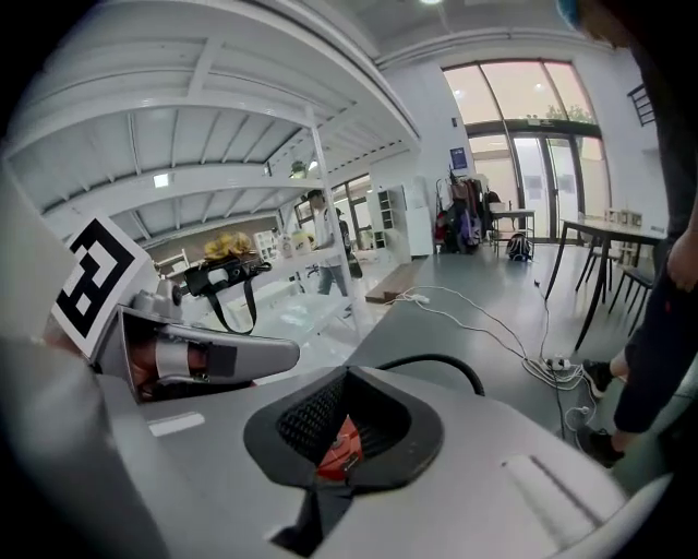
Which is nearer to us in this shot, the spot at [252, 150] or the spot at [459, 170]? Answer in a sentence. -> Looking at the spot at [252, 150] and the spot at [459, 170], the camera sits closer to the spot at [252, 150].
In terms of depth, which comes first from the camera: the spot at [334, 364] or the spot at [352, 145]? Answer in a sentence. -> Comparing the spot at [334, 364] with the spot at [352, 145], the nearer to the camera is the spot at [334, 364].
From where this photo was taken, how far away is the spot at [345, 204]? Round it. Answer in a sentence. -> From the viewpoint of this photo, the spot at [345, 204] is 4.9 m away.
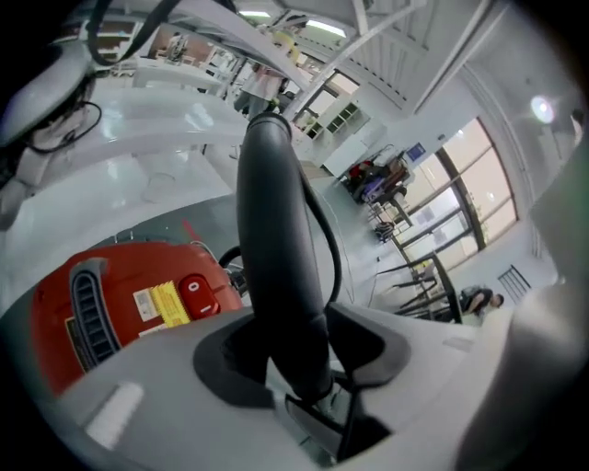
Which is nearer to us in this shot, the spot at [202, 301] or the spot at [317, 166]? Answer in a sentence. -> Looking at the spot at [202, 301] and the spot at [317, 166], the camera sits closer to the spot at [202, 301].
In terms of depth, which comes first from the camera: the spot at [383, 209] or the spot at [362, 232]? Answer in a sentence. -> Comparing the spot at [383, 209] with the spot at [362, 232], the nearer to the camera is the spot at [362, 232].
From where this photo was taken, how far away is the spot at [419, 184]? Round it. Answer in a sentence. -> From the viewpoint of this photo, the spot at [419, 184] is 3.0 m away.
